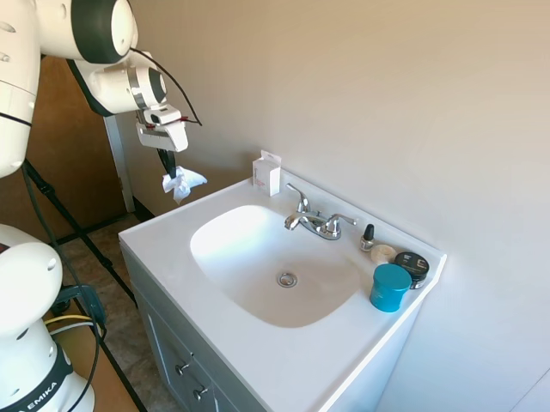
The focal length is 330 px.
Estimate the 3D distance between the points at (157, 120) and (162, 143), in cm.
8.1
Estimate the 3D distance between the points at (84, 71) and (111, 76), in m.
0.118
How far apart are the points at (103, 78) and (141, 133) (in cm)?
24.0
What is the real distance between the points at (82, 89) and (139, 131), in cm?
27.7
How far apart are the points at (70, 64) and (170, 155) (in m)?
0.373
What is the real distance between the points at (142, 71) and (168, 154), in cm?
25.1
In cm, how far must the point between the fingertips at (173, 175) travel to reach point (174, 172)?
1.2
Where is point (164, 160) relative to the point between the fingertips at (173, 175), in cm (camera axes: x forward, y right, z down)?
-3.0, -1.6, -4.0
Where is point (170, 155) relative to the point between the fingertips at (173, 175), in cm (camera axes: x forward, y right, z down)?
-4.2, 0.5, -5.3
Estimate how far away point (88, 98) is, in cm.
73.8
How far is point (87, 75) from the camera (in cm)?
66.4
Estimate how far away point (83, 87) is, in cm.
69.7
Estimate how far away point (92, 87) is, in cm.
70.7
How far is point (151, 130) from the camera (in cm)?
93.8
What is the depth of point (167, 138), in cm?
90.0
